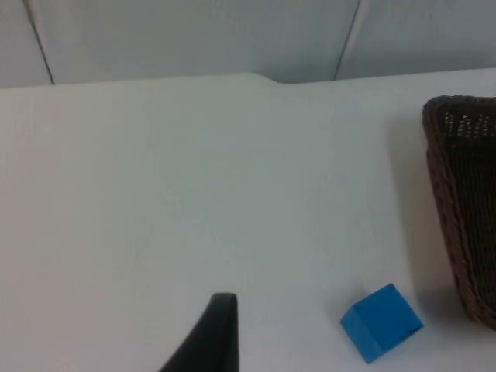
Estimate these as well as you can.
The depth at the large blue cube is 440 millimeters.
In reality, the large blue cube is 67 millimeters wide.
